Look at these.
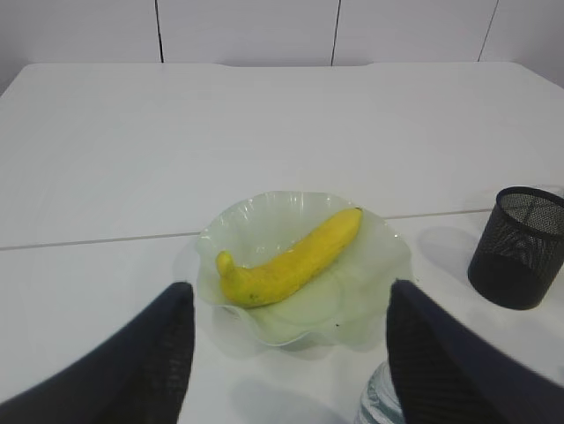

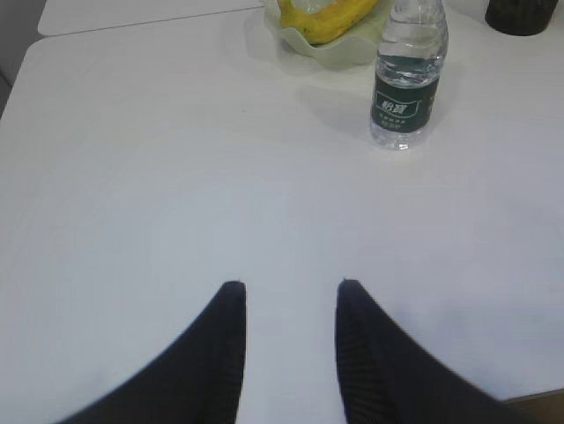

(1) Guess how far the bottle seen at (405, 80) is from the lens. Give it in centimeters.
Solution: 38.9 centimeters
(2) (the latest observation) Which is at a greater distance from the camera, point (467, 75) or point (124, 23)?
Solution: point (124, 23)
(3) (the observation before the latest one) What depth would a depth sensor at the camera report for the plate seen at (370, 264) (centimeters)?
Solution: 47.2 centimeters
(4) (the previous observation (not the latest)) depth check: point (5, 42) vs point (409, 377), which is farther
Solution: point (5, 42)
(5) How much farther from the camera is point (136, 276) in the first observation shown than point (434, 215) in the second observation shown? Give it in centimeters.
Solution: 6.9 centimeters
